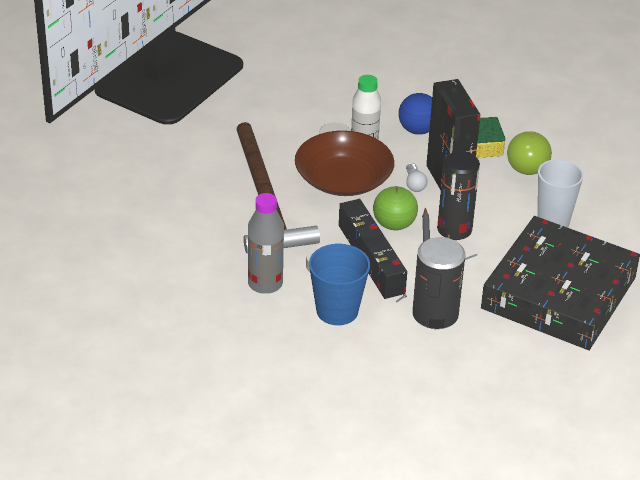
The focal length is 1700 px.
Operator: What is the Euclidean distance between the bottle near [265, 246] and the box near [450, 125]?
Robot: 0.36 m
Operator: What's the spatial distance between the can near [438, 283] and the spot at pixel [586, 412]?
Robot: 0.27 m
Operator: What's the depth to the can near [438, 283]?
Robot: 2.34 m
Operator: I'd like the distance from the camera to the spot at pixel [140, 66].
Robot: 2.85 m
Operator: If I'm looking through this camera, how far away is the bottle near [265, 246]?
Robot: 2.39 m
Operator: Not the pixel distance, the real one: how far is the spot at pixel [319, 261] from the spot at pixel [95, 237]?
Robot: 0.36 m
Operator: Please tell me the depth of the spot at pixel [319, 261] as seen from the camera.
Robot: 2.40 m
Operator: If I drew a straight line from the spot at pixel [140, 66] to the spot at pixel [457, 82], how long would it be?
Robot: 0.58 m
